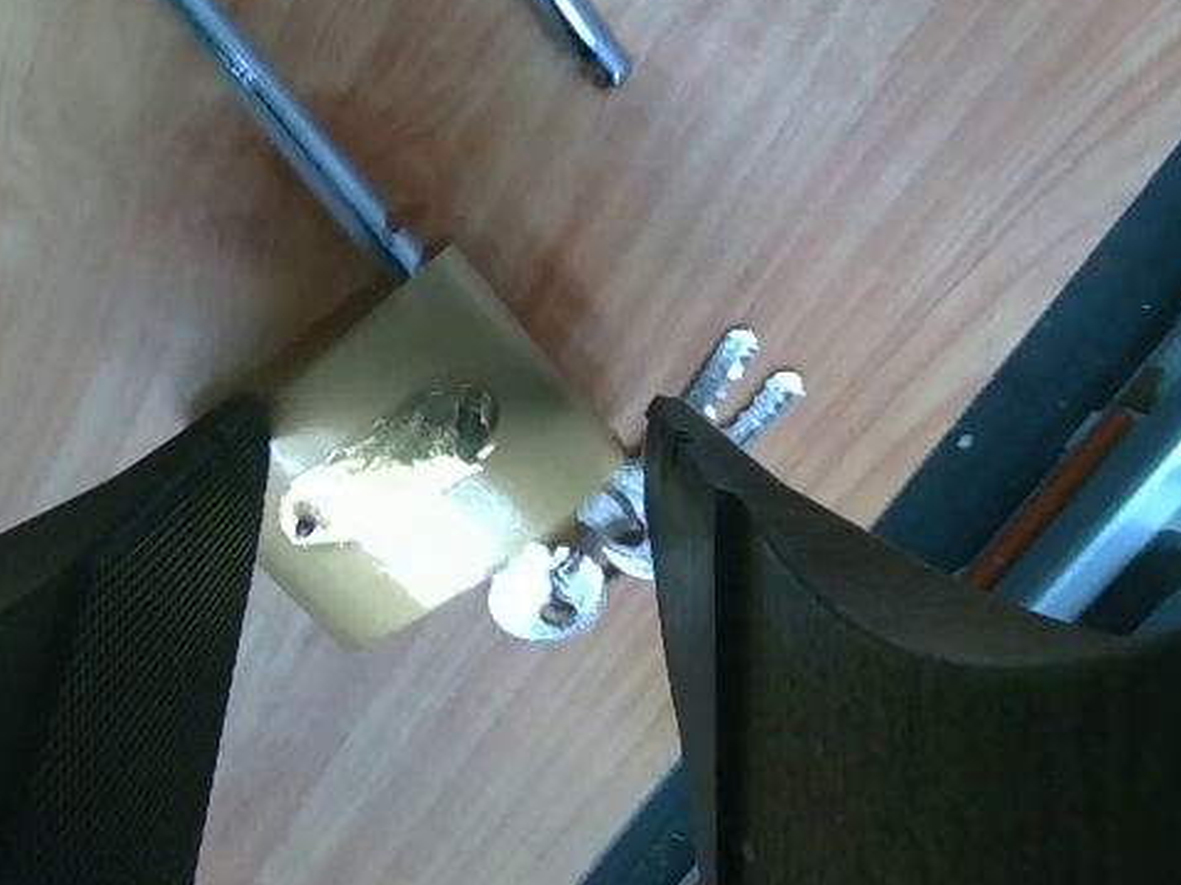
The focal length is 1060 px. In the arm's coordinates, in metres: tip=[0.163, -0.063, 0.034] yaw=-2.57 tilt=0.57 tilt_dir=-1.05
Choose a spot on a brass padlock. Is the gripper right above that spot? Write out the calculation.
Brass padlock: at (442, 447)
Going straight down, the gripper lands at: (458, 412)
Offset right in the picture ≈ -0.002 m
Offset up in the picture ≈ -0.006 m
Picture right, in the arm's axes = (cos(yaw), sin(yaw)) = (cos(-2.57), sin(-2.57)) = (-0.841, -0.541)
Picture up, in the arm's axes = (-sin(yaw), cos(yaw)) = (0.541, -0.841)
Move = offset right × picture right + offset up × picture up = -0.002 × (-0.841, -0.541) + (-0.006) × (0.541, -0.841) = (-0.002, 0.006) m
New position = tip + move = (0.163, -0.063) + (-0.002, 0.006) = (0.161, -0.057) m
Distance to move = √((-0.002)² + 0.006²) = 0.006 m
Lined up (within 0.02 m)? 0.006 < 0.02, so yes
